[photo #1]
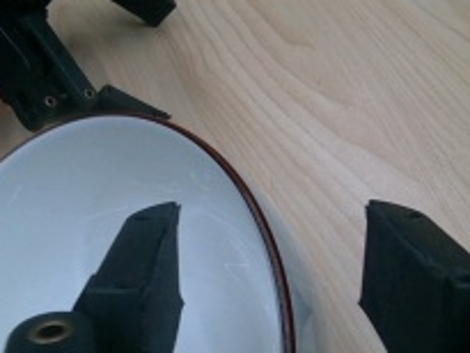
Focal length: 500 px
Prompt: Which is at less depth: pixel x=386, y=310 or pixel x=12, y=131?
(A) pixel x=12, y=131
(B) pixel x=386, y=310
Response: B

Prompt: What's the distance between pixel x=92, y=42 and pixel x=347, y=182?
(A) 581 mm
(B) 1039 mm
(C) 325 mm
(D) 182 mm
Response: D

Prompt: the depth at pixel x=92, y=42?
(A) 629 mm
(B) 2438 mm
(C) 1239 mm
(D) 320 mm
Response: D

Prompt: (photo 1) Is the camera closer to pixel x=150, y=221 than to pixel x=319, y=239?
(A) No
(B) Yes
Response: B

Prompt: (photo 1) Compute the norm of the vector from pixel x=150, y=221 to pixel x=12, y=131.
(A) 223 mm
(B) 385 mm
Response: A

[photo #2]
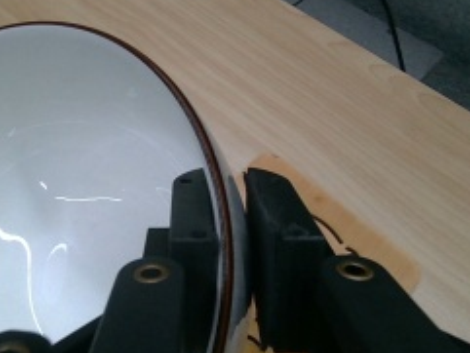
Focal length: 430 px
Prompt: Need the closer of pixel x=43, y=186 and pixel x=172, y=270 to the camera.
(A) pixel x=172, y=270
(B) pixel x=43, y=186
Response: A

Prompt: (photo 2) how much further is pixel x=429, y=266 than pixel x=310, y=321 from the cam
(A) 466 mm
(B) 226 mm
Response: B

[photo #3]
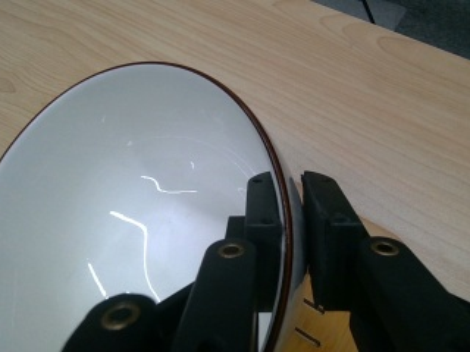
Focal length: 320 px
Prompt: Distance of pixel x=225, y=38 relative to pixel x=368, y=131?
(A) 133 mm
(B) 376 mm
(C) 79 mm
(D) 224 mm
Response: A

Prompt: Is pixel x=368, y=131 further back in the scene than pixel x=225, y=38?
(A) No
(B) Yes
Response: A

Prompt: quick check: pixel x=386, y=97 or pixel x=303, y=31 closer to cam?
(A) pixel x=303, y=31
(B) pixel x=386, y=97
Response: B

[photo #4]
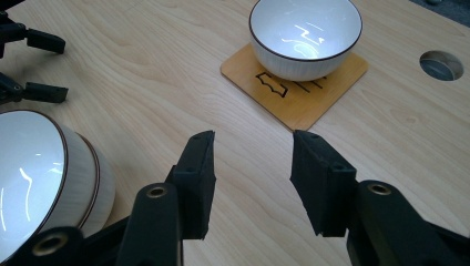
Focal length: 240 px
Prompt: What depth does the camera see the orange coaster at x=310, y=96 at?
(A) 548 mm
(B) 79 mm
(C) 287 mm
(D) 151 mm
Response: C

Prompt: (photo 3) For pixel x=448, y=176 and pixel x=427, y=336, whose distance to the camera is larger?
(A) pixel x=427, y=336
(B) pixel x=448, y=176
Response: B

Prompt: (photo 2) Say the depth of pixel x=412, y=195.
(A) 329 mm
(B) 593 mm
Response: A

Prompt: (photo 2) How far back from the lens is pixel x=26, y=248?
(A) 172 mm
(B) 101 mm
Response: A

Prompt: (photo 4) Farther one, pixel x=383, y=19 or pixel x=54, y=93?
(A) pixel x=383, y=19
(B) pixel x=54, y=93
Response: A

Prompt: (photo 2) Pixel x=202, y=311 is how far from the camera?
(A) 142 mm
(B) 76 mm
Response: B

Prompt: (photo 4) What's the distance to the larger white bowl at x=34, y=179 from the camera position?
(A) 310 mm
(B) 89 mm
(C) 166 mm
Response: C

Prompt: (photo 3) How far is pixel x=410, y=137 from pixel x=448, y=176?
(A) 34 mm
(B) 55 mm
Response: A

